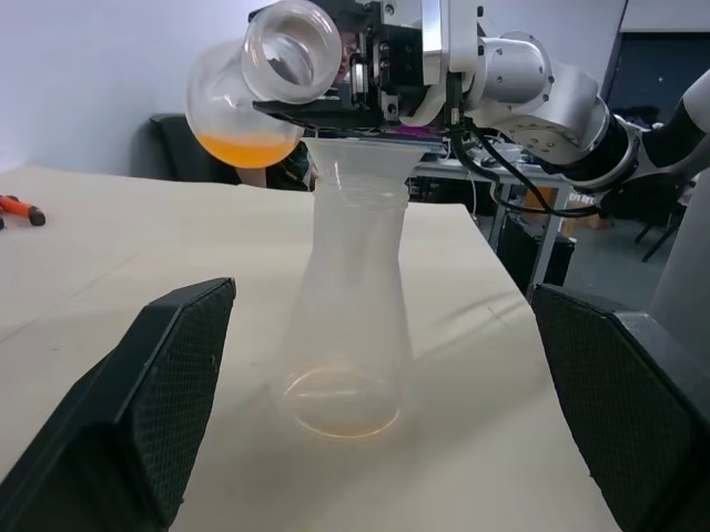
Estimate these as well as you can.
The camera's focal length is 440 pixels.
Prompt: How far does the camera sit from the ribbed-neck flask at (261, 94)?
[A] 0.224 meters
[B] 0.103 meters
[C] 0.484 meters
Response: A

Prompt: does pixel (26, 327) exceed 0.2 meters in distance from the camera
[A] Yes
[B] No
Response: A

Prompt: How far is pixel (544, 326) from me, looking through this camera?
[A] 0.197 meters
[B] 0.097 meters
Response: B

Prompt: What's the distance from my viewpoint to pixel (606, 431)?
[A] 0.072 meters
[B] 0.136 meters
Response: A

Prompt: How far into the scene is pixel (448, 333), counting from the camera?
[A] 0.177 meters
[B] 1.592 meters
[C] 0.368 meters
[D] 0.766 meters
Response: C

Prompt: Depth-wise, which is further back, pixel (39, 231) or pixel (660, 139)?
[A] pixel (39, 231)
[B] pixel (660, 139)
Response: A

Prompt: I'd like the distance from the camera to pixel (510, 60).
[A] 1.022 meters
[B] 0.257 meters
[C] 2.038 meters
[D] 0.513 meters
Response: B

